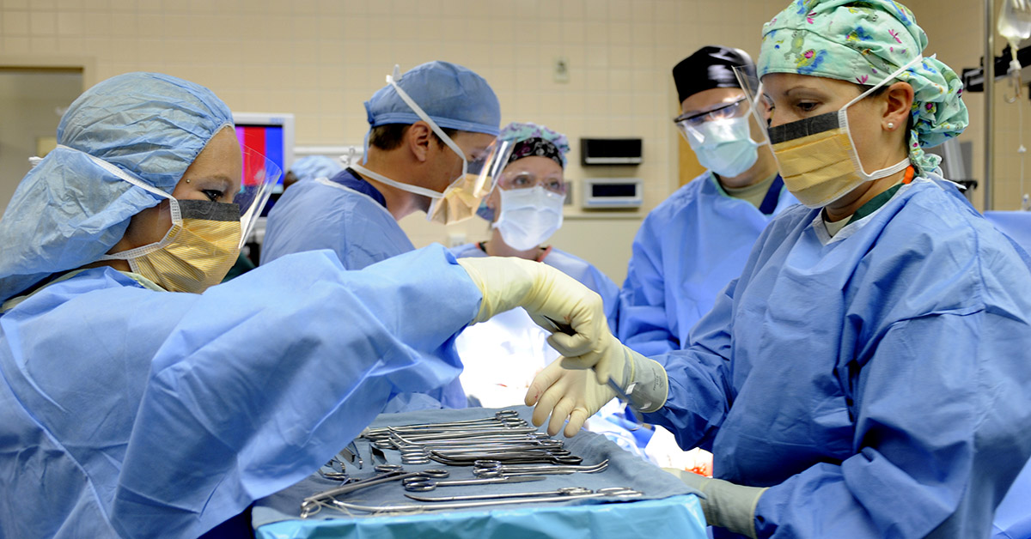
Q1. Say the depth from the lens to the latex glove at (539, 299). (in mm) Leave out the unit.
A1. 1319

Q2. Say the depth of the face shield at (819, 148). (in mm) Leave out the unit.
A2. 1423

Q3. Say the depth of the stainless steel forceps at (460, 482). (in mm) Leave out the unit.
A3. 1185

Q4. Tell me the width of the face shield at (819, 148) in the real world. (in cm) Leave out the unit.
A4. 22.9

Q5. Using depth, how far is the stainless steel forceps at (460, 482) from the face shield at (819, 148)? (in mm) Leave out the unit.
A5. 624

